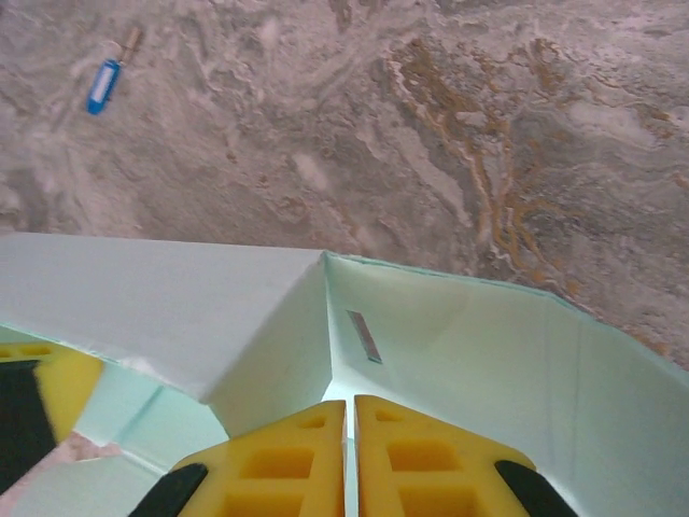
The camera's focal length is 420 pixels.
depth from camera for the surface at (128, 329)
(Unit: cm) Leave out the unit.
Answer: 8.8
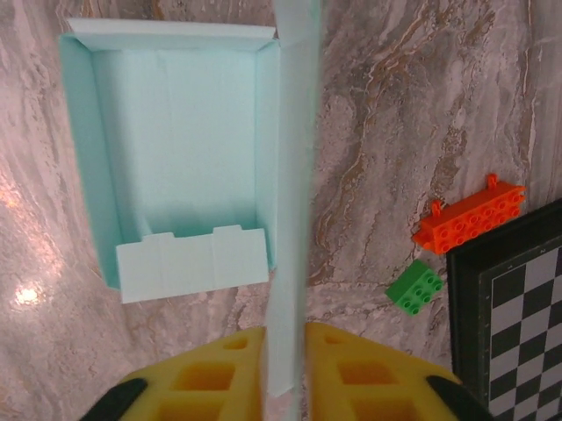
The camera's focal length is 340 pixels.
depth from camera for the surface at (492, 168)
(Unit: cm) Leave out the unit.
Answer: 32.6
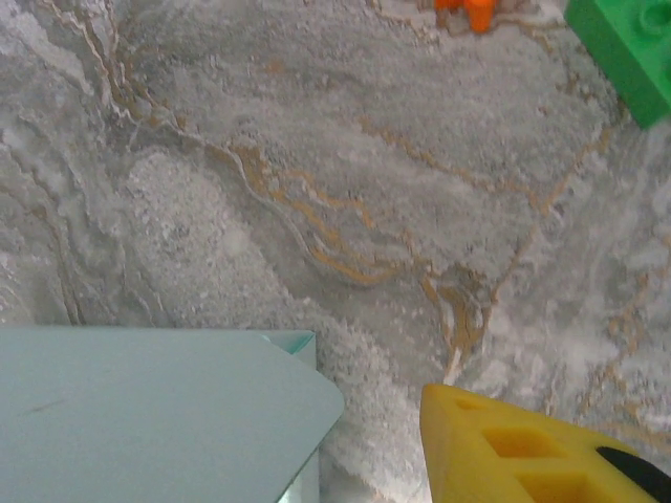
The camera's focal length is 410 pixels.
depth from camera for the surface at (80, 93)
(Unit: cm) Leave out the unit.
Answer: 19.9
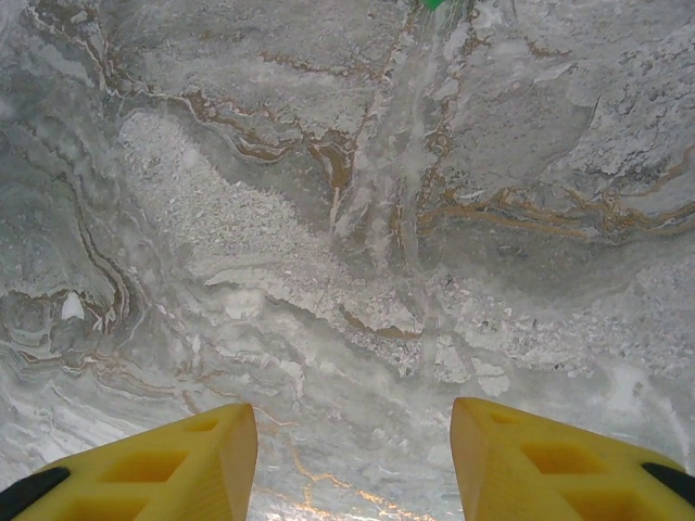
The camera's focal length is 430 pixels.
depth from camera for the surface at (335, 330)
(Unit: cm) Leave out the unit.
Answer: 19.8
